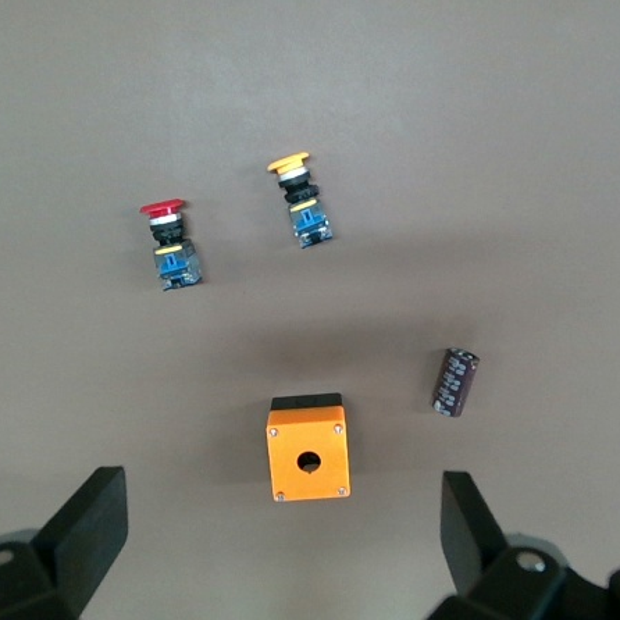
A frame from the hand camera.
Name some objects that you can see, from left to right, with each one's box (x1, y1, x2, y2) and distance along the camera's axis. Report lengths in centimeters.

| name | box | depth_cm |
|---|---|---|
| orange control box | [266, 393, 350, 502] | 48.9 |
| black cylindrical capacitor | [432, 348, 480, 417] | 51.6 |

